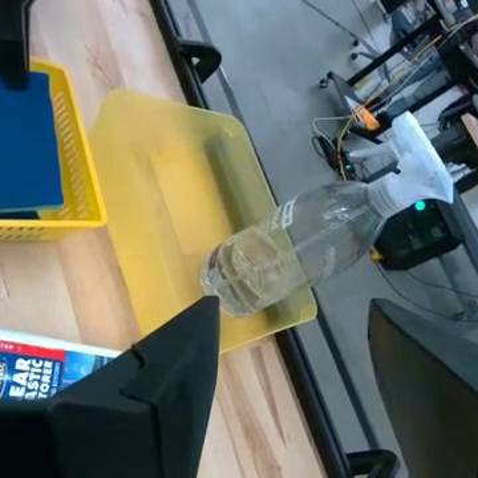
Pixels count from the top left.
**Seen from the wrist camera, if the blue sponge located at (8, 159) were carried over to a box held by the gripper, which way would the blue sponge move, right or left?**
right

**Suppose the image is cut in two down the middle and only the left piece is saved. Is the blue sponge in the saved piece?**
yes

